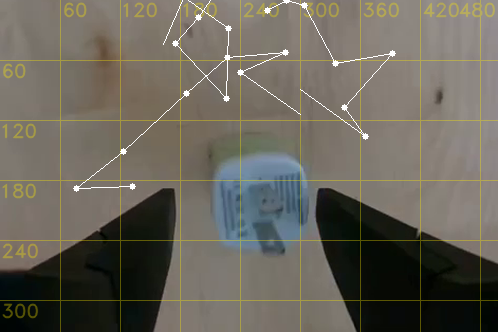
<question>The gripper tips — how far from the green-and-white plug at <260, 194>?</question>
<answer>It measures 0.006 m.</answer>
